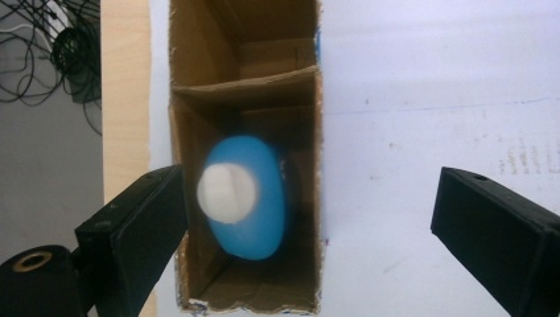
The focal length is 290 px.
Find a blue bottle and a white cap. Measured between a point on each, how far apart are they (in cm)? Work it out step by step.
Blue bottle: at (254, 218), depth: about 16.3 cm
White cap: at (226, 192), depth: about 14.3 cm
Difference across the image: about 2.1 cm
Depth difference = 16.3 - 14.3 = 2.0 cm
Straight-line distance = sqrt(difference across the image^2 + depth difference^2) = sqrt(2.1^2 + 2.0^2) = 2.9 cm
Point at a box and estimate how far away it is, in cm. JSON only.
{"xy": [198, 126], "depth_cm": 21.2}
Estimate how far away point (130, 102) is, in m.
0.389
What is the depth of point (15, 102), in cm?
125.2
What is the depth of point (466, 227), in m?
0.082
